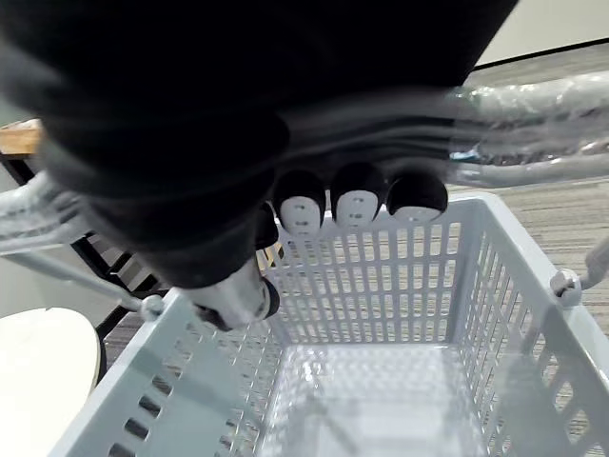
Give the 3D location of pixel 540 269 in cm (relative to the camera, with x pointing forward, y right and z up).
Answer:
(14.8, 12.6, -1.5)

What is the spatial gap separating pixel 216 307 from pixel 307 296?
0.258 metres

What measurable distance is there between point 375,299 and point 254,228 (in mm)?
274

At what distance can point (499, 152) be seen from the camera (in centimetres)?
7.1

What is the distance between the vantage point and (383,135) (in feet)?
0.258

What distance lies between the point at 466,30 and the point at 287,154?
4.8 cm

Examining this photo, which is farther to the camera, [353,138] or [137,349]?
[137,349]

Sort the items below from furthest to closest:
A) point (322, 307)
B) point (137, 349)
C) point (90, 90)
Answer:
1. point (322, 307)
2. point (137, 349)
3. point (90, 90)

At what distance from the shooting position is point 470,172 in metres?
0.079

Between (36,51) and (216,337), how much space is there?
239 mm

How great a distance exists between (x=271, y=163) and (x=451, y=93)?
45mm

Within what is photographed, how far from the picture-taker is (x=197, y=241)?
6.1 centimetres

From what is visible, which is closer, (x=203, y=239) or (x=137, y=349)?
(x=203, y=239)

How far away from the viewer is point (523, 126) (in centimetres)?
6.4

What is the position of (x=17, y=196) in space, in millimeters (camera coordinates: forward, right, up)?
(76, -74, 12)

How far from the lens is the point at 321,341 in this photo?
383mm

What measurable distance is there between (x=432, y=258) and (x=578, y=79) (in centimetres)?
23.0

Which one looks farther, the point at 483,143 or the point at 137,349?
the point at 137,349

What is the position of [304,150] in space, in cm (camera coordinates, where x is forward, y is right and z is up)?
(8.2, 0.2, 2.6)

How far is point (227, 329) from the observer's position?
0.325 ft

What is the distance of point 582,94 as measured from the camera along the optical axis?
6.1 centimetres

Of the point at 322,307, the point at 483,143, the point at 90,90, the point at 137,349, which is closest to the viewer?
the point at 90,90

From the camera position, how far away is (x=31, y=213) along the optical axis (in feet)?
0.248
